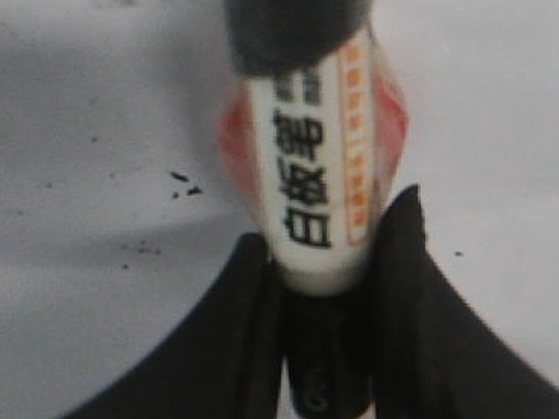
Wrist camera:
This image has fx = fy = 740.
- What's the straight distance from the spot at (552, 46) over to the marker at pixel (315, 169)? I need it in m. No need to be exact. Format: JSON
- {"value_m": 0.04}
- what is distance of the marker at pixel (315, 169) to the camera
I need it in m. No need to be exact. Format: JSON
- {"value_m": 0.10}
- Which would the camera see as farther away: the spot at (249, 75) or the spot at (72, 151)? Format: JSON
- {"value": "spot at (72, 151)"}
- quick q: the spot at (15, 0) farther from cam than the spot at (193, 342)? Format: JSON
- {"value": true}
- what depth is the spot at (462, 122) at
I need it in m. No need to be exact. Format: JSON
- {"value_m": 0.12}
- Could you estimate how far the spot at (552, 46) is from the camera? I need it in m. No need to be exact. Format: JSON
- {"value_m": 0.11}
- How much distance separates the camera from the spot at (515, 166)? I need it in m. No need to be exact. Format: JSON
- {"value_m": 0.13}
